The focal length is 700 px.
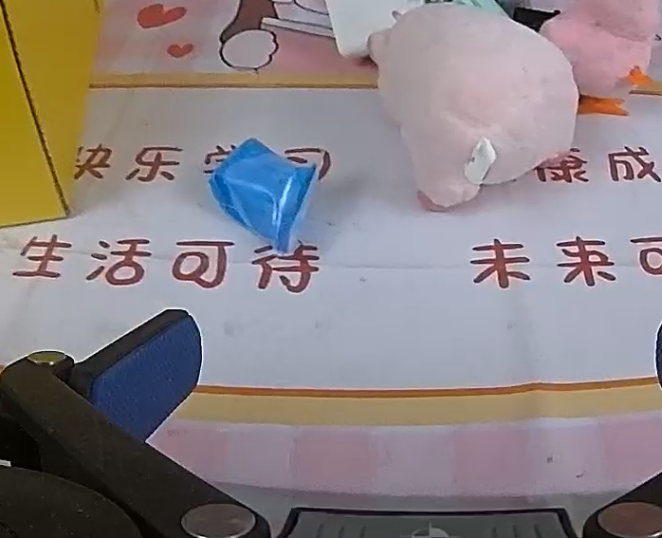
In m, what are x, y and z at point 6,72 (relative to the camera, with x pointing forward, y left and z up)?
(0.250, 0.129, 0.071)

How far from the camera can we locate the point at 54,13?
305mm

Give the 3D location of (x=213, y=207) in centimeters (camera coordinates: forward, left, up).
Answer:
(31.6, 5.3, 2.7)

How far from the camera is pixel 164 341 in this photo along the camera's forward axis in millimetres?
121

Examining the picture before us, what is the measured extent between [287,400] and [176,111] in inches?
7.27

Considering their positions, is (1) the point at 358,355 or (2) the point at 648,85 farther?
(2) the point at 648,85

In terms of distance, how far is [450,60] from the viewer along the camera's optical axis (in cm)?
27.2

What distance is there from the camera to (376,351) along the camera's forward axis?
0.263m

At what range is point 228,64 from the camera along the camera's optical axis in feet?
1.293

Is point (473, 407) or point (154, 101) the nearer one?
point (473, 407)

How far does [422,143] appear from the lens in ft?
0.932

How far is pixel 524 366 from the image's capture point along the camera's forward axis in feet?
0.835

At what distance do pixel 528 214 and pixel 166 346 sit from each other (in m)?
0.221

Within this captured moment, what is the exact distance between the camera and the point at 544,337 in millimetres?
262

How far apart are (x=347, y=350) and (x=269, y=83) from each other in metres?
0.179

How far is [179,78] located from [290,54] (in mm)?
66

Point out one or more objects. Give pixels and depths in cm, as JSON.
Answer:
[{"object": "pink plush", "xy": [474, 106], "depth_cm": 26.6}, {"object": "table", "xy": [546, 330], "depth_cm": 26.5}, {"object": "blue cup", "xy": [258, 194], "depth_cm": 29.1}]

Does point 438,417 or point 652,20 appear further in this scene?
point 652,20
